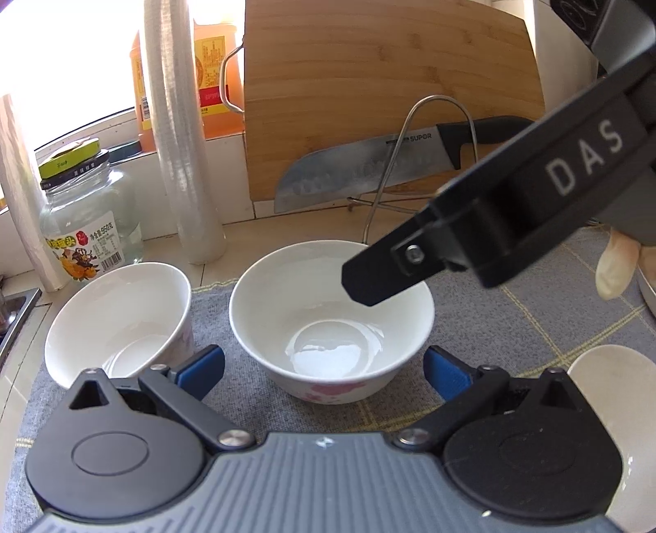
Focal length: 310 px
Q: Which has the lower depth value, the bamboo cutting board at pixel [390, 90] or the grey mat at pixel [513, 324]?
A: grey mat
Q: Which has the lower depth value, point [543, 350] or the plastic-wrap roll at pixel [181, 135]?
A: point [543, 350]
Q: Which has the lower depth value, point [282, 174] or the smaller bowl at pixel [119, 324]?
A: smaller bowl at pixel [119, 324]
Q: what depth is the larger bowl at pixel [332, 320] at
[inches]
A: 8.3
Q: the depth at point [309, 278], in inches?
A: 8.1
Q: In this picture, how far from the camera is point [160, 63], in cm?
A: 18.2
